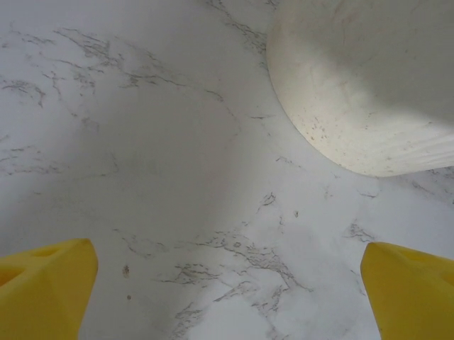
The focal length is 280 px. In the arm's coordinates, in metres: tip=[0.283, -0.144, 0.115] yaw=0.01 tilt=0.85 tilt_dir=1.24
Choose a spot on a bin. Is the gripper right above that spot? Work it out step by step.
Bin: at (369, 85)
Where the gripper would land: (174, 250)
Gap right in the image ~ 0.097 m
Gap up in the image ~ 0.100 m
Image right, in the arm's axes = (cos(yaw), sin(yaw)) = (cos(0.01), sin(0.01)) = (1.000, 0.010)
Image up, in the arm's axes = (-sin(yaw), cos(yaw)) = (-0.010, 1.000)
Move = gap right * image right + gap up * image up = 0.097 * (1.000, 0.010) + 0.100 * (-0.010, 1.000) = (0.096, 0.101) m
Target = tip + move = (0.283, -0.144) + (0.096, 0.101) = (0.379, -0.043) m
Length of the move = sqrt(0.096**2 + 0.101**2) = 0.139 m
Lined up (within 0.02 m)? 0.139 >= 0.02, so no
